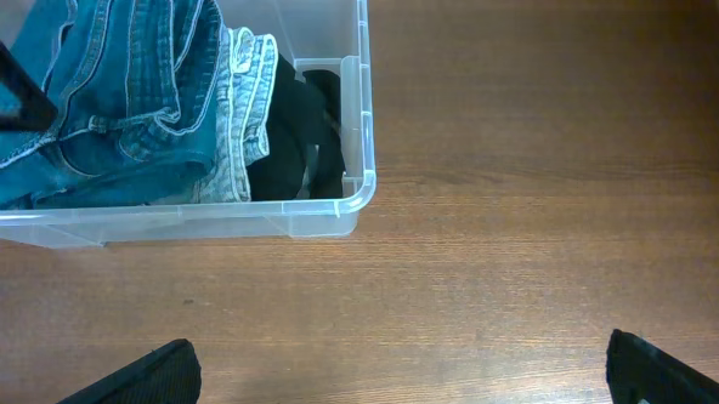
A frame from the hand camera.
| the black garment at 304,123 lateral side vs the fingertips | left |
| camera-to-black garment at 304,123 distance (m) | 0.389 |
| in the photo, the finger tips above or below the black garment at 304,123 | below |
